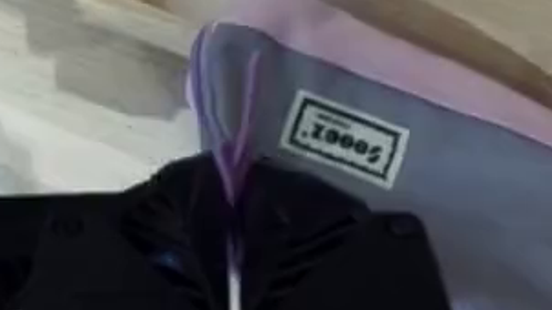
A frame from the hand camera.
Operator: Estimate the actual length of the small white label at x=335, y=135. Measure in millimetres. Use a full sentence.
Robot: In the real world, the longest dimension of the small white label at x=335, y=135 is about 40 millimetres.
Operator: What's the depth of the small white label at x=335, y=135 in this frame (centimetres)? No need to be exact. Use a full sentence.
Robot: Relative to the camera, the small white label at x=335, y=135 sits at a depth of 22 centimetres.
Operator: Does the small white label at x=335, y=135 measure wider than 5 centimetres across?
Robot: No
